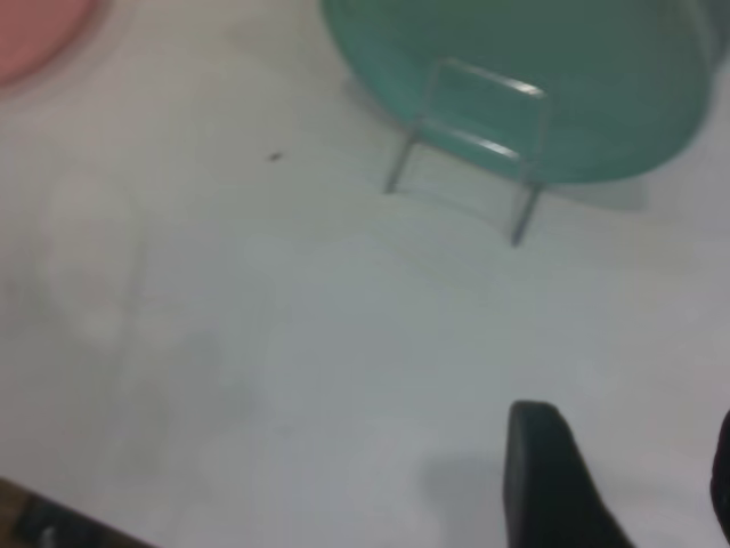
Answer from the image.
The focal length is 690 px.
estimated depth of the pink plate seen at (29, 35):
18.9 in
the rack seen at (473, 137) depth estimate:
16.8 in
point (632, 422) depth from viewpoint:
15.4 in
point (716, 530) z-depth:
14.7 in
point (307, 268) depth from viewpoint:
16.9 in
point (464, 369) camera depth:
16.0 in
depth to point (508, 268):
16.6 in
